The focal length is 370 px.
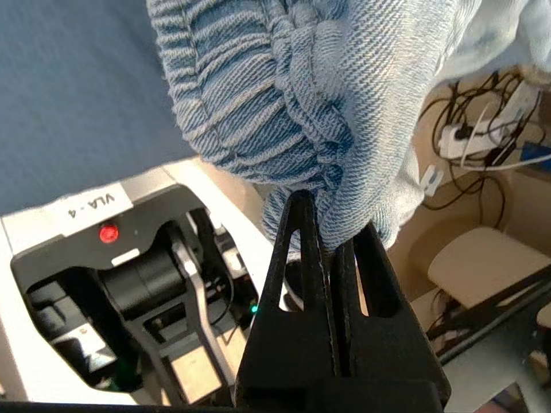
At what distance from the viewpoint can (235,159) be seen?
4.96 inches

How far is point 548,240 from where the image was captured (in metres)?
1.052

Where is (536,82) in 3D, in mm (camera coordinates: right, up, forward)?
(747, 355, 1030)

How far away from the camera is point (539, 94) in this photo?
1.060 meters

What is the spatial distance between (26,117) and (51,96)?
16mm

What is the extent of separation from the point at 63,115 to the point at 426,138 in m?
0.946

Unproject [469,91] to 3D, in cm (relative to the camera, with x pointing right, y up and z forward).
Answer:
(51.6, 30.6, 96.8)

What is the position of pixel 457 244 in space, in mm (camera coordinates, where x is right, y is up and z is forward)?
(554, -116, 1108)

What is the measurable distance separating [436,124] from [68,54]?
3.160 ft

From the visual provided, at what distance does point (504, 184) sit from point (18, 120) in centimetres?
129.3

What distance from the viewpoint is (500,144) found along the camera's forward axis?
105.6 cm

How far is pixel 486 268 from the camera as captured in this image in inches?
39.57

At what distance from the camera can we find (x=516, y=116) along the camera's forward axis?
104.4 cm

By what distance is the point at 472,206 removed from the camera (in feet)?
3.722

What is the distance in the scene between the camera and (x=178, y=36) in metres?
0.124

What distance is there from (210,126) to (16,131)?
12.0 cm

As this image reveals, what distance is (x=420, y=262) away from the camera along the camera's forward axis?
112.2cm
